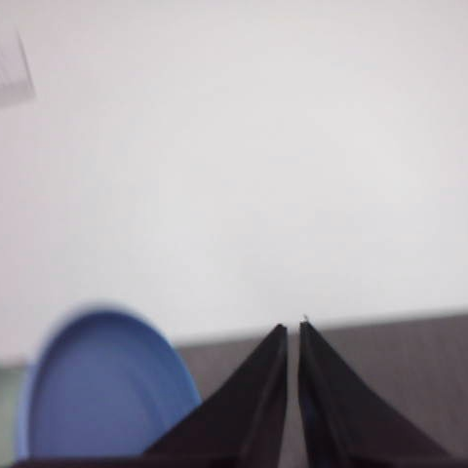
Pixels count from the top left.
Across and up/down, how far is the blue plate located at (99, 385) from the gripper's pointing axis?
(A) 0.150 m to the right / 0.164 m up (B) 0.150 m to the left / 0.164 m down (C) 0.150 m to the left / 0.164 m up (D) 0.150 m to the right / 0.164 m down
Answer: B
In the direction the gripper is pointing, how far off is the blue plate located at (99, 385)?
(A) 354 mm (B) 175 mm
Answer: B
